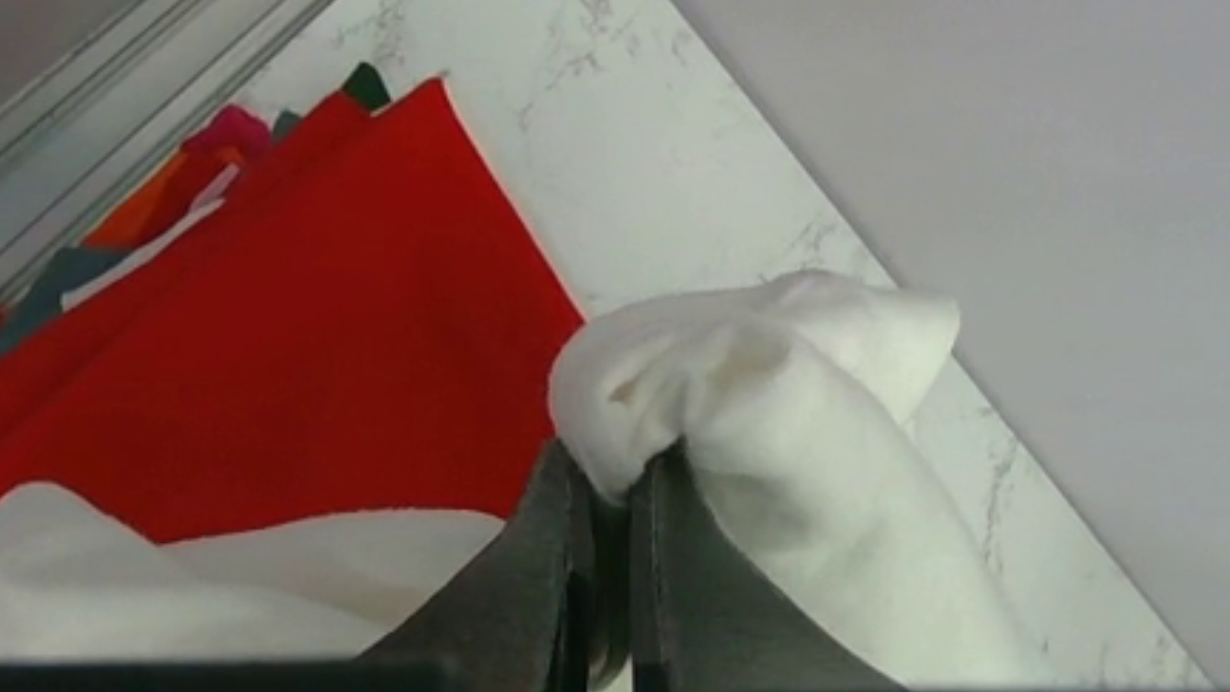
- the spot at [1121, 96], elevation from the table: 7.4 inches
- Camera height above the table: 19.3 inches
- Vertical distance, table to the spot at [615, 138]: 0.0 inches
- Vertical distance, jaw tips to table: 14.2 inches
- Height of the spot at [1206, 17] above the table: 9.4 inches
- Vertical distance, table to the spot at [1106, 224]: 5.7 inches
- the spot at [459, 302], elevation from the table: 6.5 inches
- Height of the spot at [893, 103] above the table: 3.0 inches
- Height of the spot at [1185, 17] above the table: 9.1 inches
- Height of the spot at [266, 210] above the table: 6.9 inches
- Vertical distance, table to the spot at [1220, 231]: 7.6 inches
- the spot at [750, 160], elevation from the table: 0.0 inches
